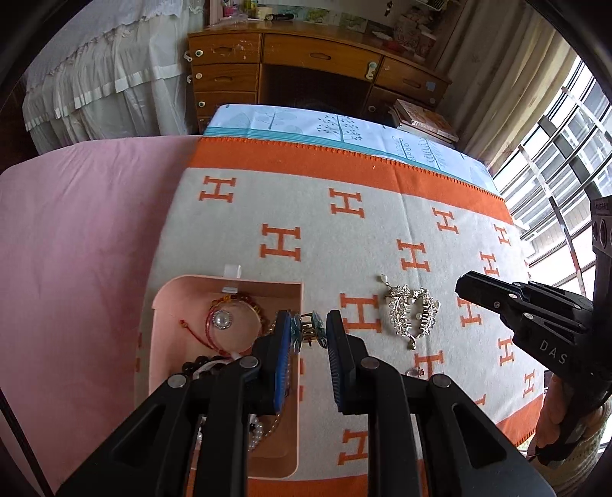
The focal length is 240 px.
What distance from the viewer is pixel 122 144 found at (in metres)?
0.461

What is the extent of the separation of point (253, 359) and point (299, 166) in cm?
29.8

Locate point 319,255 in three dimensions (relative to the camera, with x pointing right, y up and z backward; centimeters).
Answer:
(1.7, 0.4, -26.8)

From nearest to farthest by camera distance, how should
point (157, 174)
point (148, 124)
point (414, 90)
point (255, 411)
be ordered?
1. point (255, 411)
2. point (157, 174)
3. point (414, 90)
4. point (148, 124)

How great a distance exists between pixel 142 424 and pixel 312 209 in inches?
11.05

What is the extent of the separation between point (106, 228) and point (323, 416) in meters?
0.519

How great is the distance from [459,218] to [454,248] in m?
0.071

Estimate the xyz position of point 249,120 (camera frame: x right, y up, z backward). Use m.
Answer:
(-0.100, 0.250, -0.363)

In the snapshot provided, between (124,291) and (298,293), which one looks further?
(124,291)

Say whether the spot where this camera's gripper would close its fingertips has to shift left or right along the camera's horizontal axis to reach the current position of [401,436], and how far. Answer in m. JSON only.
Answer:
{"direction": "right", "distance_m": 0.026}

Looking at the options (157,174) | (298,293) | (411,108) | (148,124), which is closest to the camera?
(298,293)

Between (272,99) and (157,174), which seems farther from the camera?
(272,99)

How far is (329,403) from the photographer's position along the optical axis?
0.663 ft

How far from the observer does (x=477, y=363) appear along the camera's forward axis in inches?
9.25

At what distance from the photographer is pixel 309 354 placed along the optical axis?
0.221 meters

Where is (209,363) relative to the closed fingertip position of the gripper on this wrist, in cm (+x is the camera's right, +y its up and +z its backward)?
(-8.3, -5.7, -4.9)

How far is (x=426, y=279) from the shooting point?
0.909 feet

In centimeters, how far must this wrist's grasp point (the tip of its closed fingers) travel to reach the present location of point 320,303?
11.6

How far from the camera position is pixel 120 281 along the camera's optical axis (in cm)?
33.3

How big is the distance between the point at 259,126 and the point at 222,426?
16.47 inches

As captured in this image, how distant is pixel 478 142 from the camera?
0.596m

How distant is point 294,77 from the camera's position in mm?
852

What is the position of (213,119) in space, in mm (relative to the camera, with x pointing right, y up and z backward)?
(-168, 259, -356)

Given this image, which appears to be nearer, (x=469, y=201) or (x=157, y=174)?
(x=469, y=201)

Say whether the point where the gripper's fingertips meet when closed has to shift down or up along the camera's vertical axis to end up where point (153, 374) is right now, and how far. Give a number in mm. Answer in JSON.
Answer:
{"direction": "down", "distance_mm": 64}

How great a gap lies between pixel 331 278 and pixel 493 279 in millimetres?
168

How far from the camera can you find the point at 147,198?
408mm
